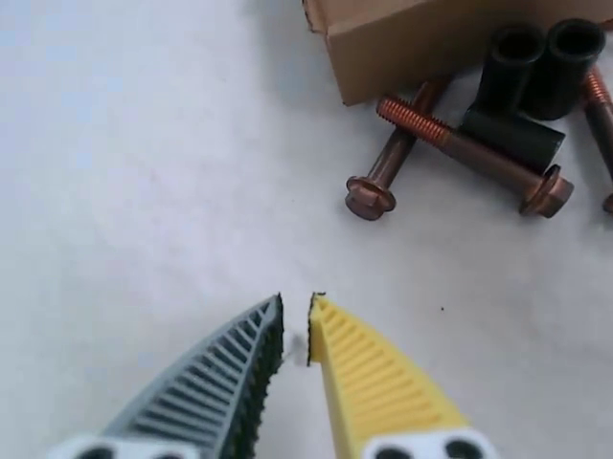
Prompt: Of the surface at (199, 72) and the black sleeve at (517, 142), which lies nearer to the camera?
Response: black sleeve at (517, 142)

Prompt: The surface at (151, 207) to the surface at (549, 402), how far in cm?
Response: 17.4

Prompt: For this image, determine the depth of the surface at (373, 258). Give it in cm.
Response: 16.7

Prompt: How far does the camera sit from the surface at (549, 402) in cm?
Response: 13.7

